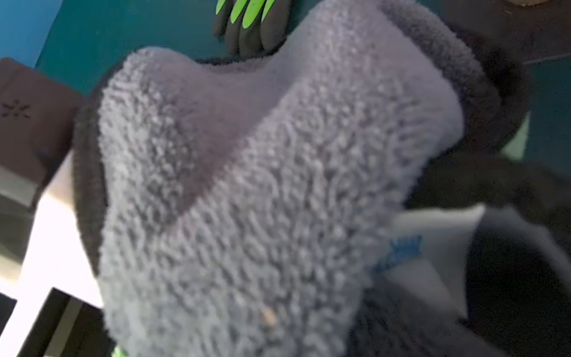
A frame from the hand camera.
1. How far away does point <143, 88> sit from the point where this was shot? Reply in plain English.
6.4 centimetres.
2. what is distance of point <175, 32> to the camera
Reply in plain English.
I'd estimate 53.5 centimetres.
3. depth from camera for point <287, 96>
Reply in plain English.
It's 7.0 centimetres away.
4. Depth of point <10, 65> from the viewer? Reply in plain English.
That's 8.4 centimetres.
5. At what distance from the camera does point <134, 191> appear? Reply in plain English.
Roughly 5.8 centimetres.
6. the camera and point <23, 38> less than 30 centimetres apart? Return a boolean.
false
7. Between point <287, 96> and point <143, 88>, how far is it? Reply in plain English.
Estimated: 2.4 centimetres.
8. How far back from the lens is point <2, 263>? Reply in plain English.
About 8.4 centimetres.
